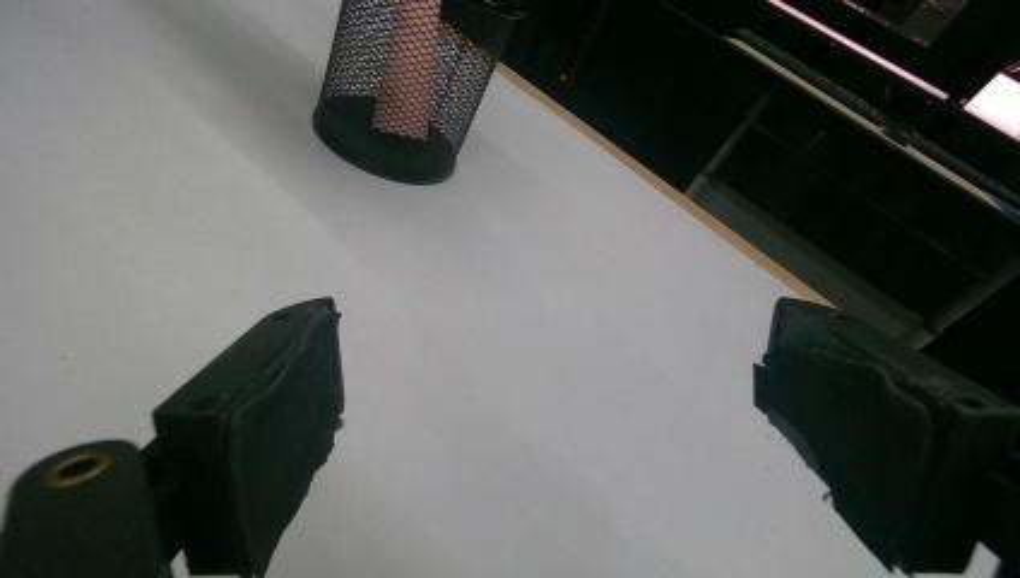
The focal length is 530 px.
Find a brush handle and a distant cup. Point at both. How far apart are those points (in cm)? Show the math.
Brush handle: at (412, 63), depth ≈ 24.2 cm
Distant cup: at (364, 124), depth ≈ 26.0 cm
Offset in the image plane ≈ 3.5 cm
Depth offset = 26.0 - 24.2 = 1.8 cm
Straight-line distance = √(offset in the image plane² + depth offset²) = √(3.5² + 1.8²) = 3.9 cm
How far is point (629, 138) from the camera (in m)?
1.753
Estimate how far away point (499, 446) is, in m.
0.179
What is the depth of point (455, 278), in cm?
23.8
